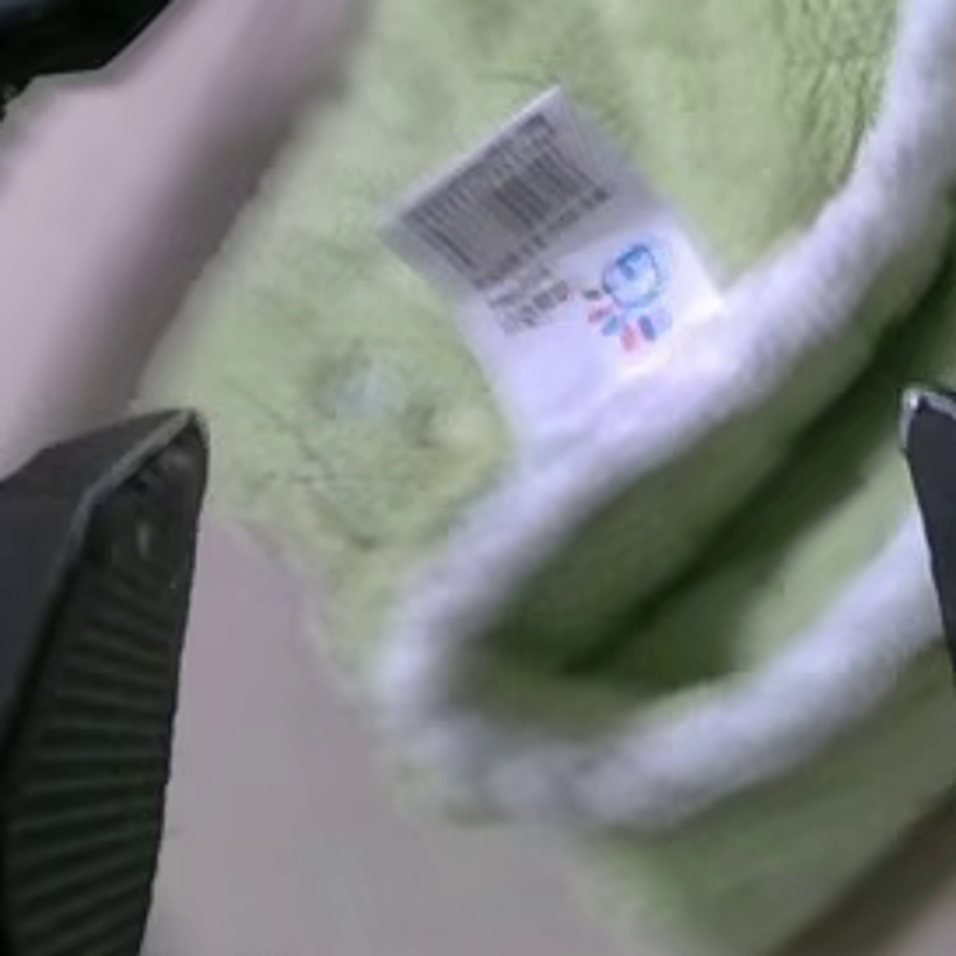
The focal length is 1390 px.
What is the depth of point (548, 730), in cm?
14.0
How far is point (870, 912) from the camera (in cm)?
13.5
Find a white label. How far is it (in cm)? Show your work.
Position in the image: (551, 246)
Opposite edges: (466, 330), (650, 191)
Span in the image = √((650 - 466)² + (330 - 191)²) = 231 px
Real span ≈ 3.1 cm
Distance from the camera = focal length · real span / span in the image = 1390 · 3.1 / 231 = 18.7 cm
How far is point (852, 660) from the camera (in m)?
0.121
